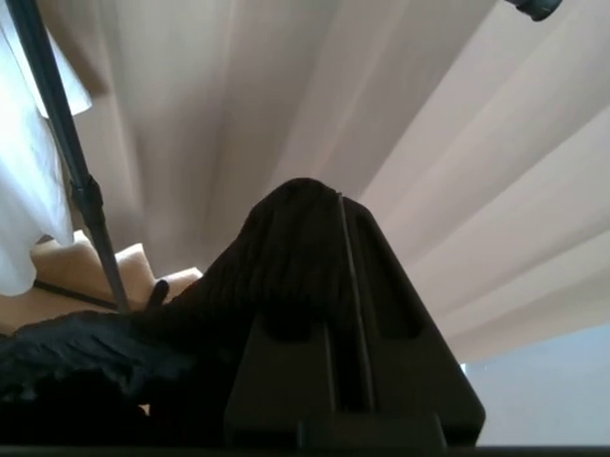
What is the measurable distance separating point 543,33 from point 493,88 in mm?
77

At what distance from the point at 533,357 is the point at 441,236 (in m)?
0.518

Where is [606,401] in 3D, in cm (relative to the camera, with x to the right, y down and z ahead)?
(60.5, 34.8, 83.9)

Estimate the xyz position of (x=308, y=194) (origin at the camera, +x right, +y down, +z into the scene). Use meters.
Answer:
(0.001, -0.009, 0.109)

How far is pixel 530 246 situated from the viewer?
759 mm

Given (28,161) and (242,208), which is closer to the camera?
(28,161)

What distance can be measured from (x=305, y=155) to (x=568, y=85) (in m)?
0.366

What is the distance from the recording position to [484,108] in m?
0.524

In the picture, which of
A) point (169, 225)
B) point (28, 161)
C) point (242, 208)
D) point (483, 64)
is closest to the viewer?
point (483, 64)

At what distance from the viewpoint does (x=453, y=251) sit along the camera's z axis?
0.831 metres

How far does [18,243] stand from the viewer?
2.715 ft

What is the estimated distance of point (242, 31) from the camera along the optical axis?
54.0cm

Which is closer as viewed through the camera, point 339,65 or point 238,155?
point 339,65

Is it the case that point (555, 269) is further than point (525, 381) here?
No

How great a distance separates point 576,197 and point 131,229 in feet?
3.526

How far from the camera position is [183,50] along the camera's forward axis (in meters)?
0.568

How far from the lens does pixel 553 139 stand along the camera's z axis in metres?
0.546

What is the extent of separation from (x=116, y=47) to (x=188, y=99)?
12.3 cm

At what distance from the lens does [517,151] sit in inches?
22.73

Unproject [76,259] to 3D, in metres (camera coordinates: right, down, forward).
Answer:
(-0.699, 0.095, 1.259)

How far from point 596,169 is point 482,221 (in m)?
0.190

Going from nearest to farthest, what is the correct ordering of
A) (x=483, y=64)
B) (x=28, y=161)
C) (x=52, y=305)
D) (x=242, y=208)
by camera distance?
1. (x=483, y=64)
2. (x=28, y=161)
3. (x=242, y=208)
4. (x=52, y=305)

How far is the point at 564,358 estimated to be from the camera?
96.7 cm
